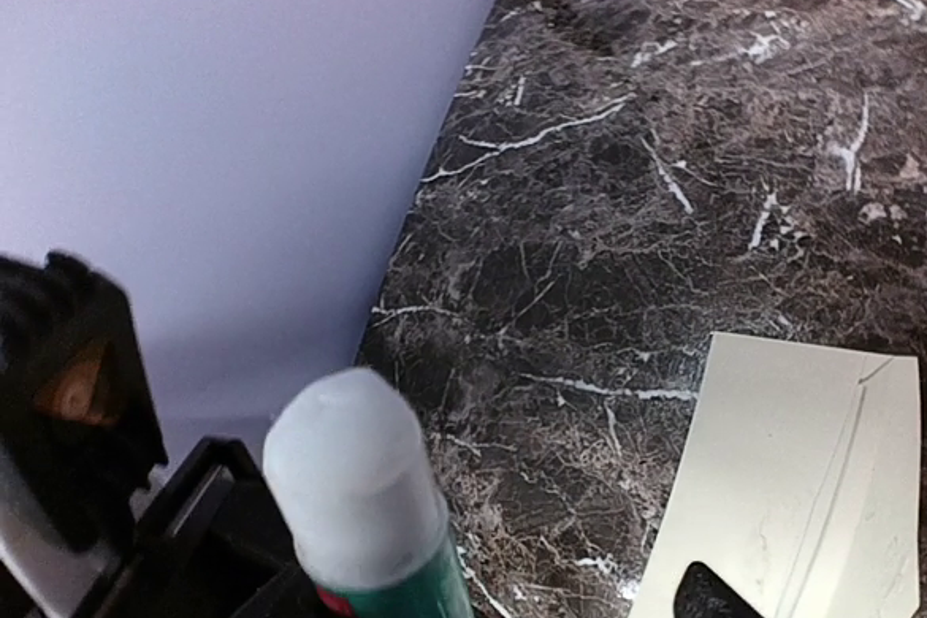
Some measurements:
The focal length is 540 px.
If the image gets a direction arrow showing which way the gripper must move to reach the envelope, does it point right or left?
Answer:
right
To touch the white cap at pixel column 346, row 468, would the camera have to travel farther than the envelope is from it?
Answer:
no
In a sideways sweep starting at the far left edge of the camera view, does the gripper line up with the envelope after or before its current spot?
Answer:
after
